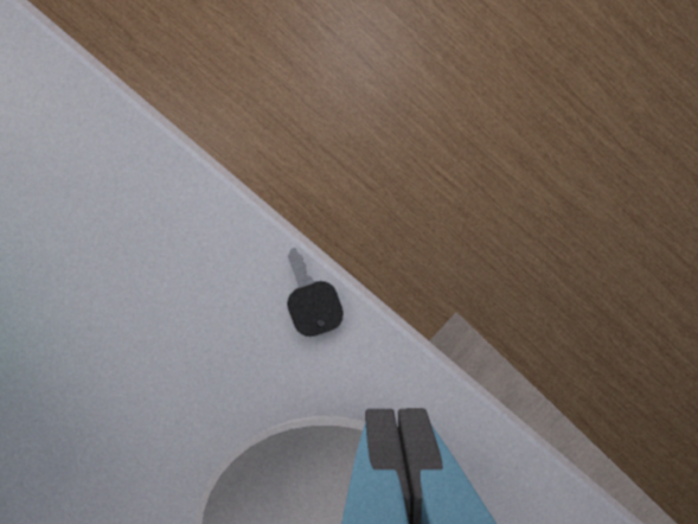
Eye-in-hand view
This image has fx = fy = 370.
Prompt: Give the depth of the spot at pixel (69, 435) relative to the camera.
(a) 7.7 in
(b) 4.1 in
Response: a

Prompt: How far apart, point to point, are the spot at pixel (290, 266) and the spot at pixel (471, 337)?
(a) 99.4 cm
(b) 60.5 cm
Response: b

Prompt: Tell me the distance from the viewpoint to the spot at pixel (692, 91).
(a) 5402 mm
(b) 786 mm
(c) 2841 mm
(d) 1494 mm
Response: b

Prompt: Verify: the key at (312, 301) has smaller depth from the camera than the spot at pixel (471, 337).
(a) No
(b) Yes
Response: b

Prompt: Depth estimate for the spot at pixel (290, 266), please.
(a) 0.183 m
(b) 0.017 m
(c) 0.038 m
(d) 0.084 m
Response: a

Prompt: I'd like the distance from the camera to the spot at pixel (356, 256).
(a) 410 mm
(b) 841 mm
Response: b

